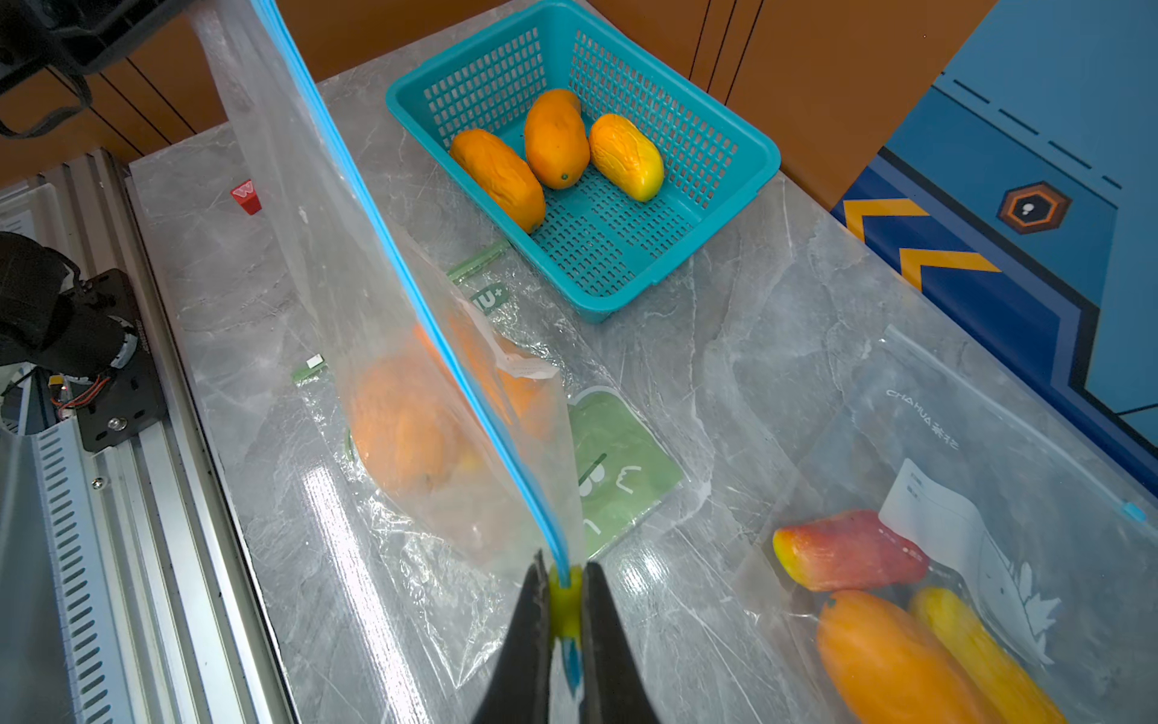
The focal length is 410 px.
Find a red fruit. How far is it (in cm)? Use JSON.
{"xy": [842, 551], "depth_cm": 31.9}
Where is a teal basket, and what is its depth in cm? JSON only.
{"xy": [608, 245], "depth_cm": 48.1}
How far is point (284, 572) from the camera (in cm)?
35.5
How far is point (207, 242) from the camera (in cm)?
48.9
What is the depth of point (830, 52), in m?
0.437
